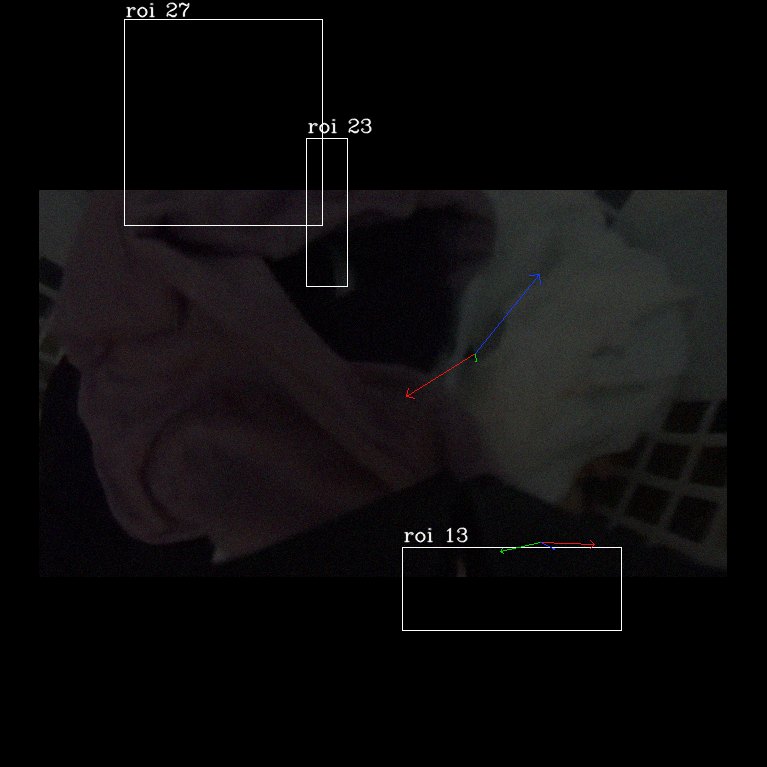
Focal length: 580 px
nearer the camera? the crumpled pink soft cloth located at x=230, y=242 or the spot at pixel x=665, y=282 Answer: crumpled pink soft cloth located at x=230, y=242
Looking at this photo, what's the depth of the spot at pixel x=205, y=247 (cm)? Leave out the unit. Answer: 18.8
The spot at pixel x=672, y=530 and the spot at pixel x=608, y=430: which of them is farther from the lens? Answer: spot at pixel x=608, y=430
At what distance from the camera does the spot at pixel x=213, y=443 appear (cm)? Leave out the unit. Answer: 19.3
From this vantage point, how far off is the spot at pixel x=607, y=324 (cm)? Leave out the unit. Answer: 21.6
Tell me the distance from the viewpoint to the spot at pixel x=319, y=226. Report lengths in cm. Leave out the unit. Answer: 19.9
